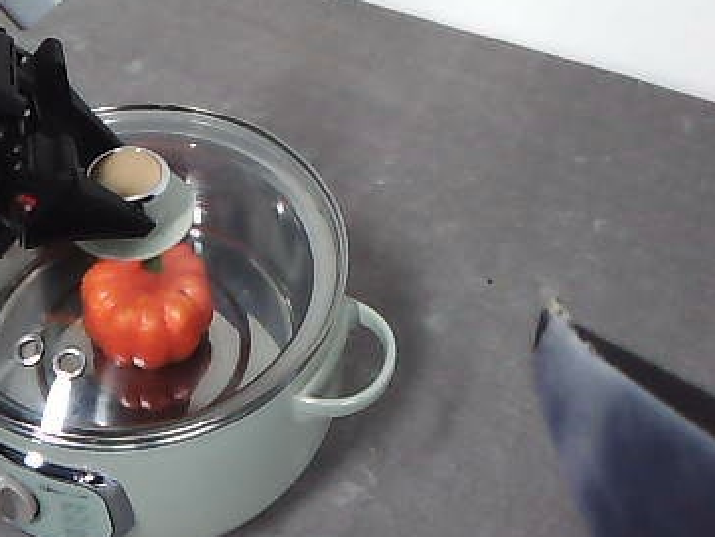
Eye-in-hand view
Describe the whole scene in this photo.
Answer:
A pale green pot with a clear lid sits on a grey surface, and a red-orange, ribbed vegetable can be seen through the lid. A black gripper reaches in from the left at the lid's knob. A dark, bluish, pointed object, partly out of view, is at the lower right.
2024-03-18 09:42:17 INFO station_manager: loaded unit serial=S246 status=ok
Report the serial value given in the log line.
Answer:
The serial value in the log line is S246.
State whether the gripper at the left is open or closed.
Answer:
The black gripper at the left looks partly closed, with its fingers at the lid's knob.
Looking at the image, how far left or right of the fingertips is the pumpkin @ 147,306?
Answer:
left 45 millimeters
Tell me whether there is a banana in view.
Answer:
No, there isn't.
